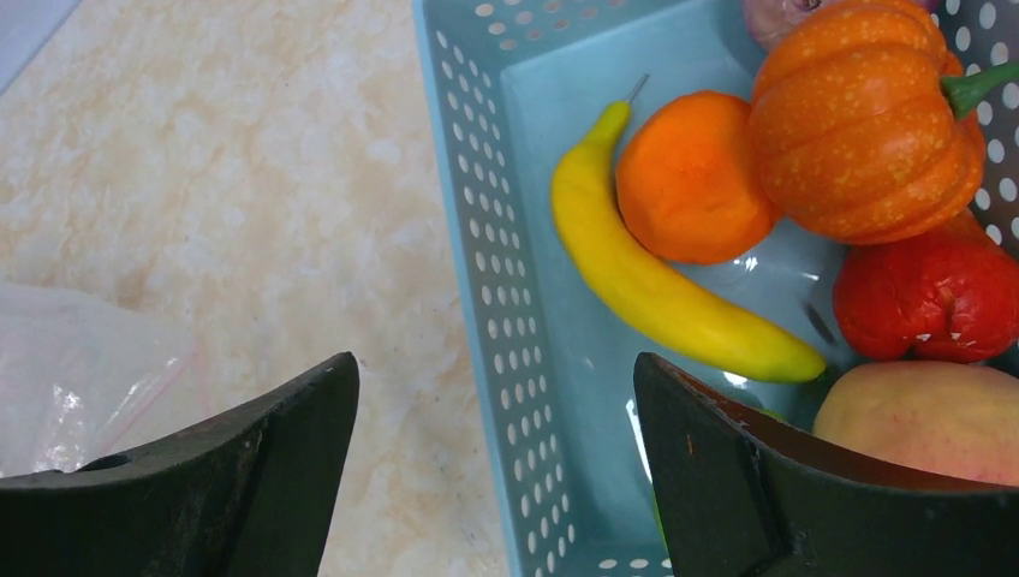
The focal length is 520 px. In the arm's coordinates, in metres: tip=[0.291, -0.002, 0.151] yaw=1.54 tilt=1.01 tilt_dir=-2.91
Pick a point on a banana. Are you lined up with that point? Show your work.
Banana: at (655, 293)
Going straight down, the gripper lands at: (596, 352)
Error right in the image: about 0.034 m
Error up in the image: about 0.027 m
Image right, in the arm's axes = (cos(yaw), sin(yaw)) = (cos(1.54), sin(1.54)) = (0.031, 1.000)
Image up, in the arm's axes = (-sin(yaw), cos(yaw)) = (-1.000, 0.031)
Move = error right * image right + error up * image up = 0.034 * (0.031, 1.000) + 0.027 * (-1.000, 0.031) = (-0.026, 0.035) m
New position = tip + move = (0.291, -0.002) + (-0.026, 0.035) = (0.265, 0.033) m
Distance to move = sqrt((-0.026)^2 + 0.035^2) = 0.044 m
Lined up (within 0.02 m)? 0.044 >= 0.02, so no
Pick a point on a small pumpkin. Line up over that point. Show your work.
Small pumpkin: at (877, 122)
Going straight down, the gripper lands at: (596, 352)
Error right in the image: about 0.105 m
Error up in the image: about 0.071 m
Image right, in the arm's axes = (cos(yaw), sin(yaw)) = (cos(1.54), sin(1.54)) = (0.031, 1.000)
Image up, in the arm's axes = (-sin(yaw), cos(yaw)) = (-1.000, 0.031)
Move = error right * image right + error up * image up = 0.105 * (0.031, 1.000) + 0.071 * (-1.000, 0.031) = (-0.068, 0.107) m
New position = tip + move = (0.291, -0.002) + (-0.068, 0.107) = (0.223, 0.105) m
Distance to move = sqrt((-0.068)^2 + 0.107^2) = 0.127 m
Lined up before the move (within 0.02 m)? 0.127 >= 0.02, so no
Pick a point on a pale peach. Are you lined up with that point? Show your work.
Pale peach: at (925, 415)
Going straight down, the gripper lands at: (596, 352)
Error right in the image: about 0.126 m
Error up in the image: about -0.018 m
Image right, in the arm's axes = (cos(yaw), sin(yaw)) = (cos(1.54), sin(1.54)) = (0.031, 1.000)
Image up, in the arm's axes = (-sin(yaw), cos(yaw)) = (-1.000, 0.031)
Move = error right * image right + error up * image up = 0.126 * (0.031, 1.000) + (-0.018) * (-1.000, 0.031) = (0.022, 0.125) m
New position = tip + move = (0.291, -0.002) + (0.022, 0.125) = (0.313, 0.123) m
Distance to move = sqrt(0.022^2 + 0.125^2) = 0.127 m
Lined up (within 0.02 m)? 0.127 >= 0.02, so no
